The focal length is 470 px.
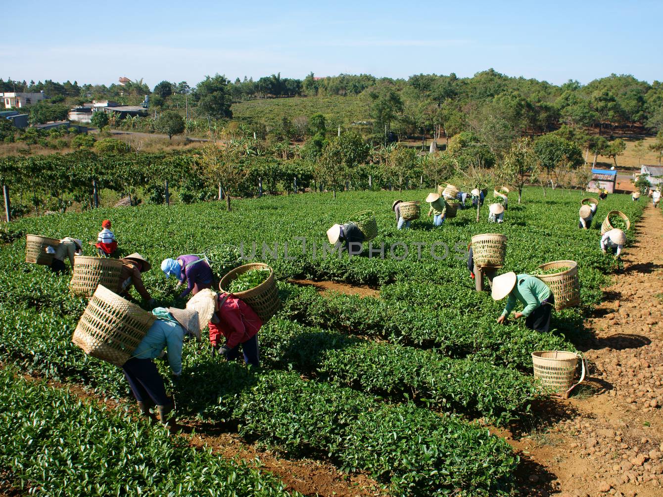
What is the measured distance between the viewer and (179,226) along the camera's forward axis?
50.6 feet

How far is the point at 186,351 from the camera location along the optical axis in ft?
21.0

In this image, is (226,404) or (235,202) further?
(235,202)

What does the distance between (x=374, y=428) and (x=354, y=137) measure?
40.9 m

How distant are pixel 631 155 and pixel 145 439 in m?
69.5

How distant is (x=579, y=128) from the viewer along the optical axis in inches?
2528

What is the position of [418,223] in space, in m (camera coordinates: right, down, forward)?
(2.84, -0.80, 15.15)

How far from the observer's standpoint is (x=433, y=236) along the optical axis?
43.7 ft

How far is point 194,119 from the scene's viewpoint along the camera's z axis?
6787cm

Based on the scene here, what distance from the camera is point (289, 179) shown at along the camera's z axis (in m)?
31.6

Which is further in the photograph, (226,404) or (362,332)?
(362,332)

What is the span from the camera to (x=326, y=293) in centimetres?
909

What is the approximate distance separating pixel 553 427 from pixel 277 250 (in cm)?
788

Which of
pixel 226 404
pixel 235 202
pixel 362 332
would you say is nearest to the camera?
pixel 226 404

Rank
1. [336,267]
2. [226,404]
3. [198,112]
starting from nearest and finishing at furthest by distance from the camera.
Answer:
[226,404] → [336,267] → [198,112]

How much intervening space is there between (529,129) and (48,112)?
70501mm

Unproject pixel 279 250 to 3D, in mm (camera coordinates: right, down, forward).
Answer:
(-1328, 50, 12158)

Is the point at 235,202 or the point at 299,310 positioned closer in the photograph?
the point at 299,310

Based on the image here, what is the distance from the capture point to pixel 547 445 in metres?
5.26

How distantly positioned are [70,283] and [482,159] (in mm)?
40236

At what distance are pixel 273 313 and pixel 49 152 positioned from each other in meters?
46.3

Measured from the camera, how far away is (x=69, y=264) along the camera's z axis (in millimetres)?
10306

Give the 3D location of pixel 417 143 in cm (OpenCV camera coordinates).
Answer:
(1235, -1503, 6676)
